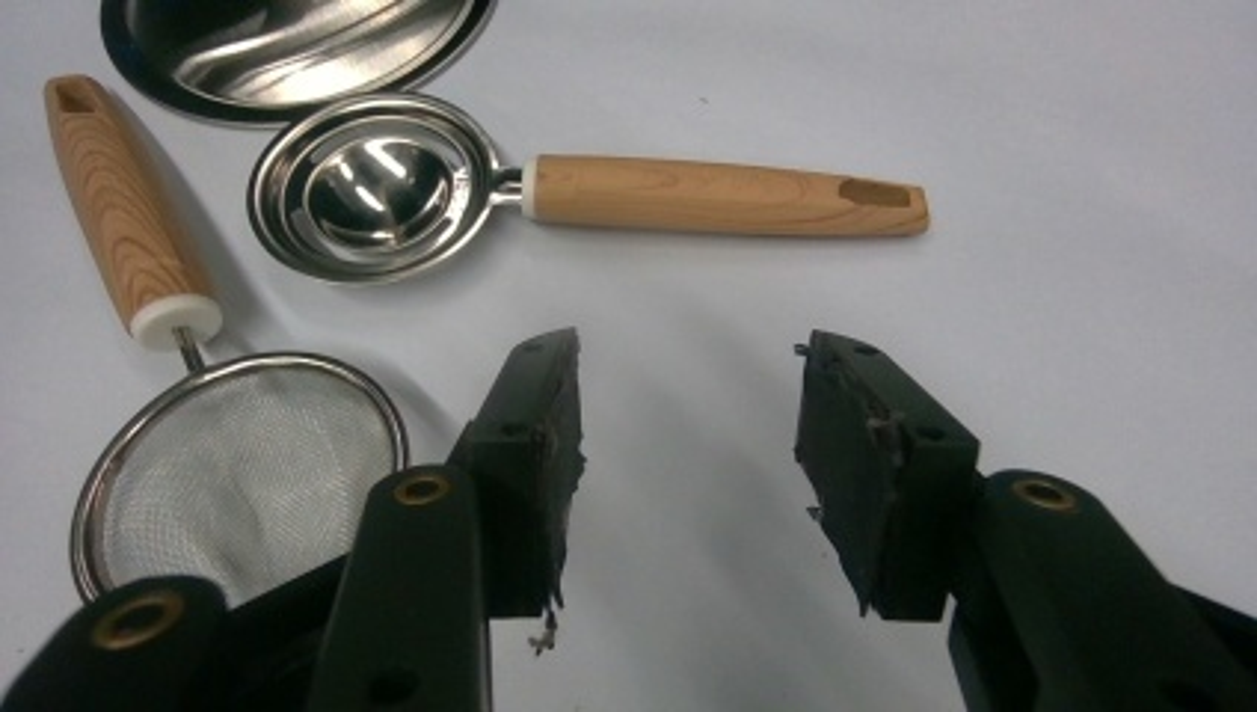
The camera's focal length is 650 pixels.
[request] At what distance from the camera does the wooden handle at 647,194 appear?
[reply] 7 inches
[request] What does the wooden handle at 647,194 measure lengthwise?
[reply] 5 inches
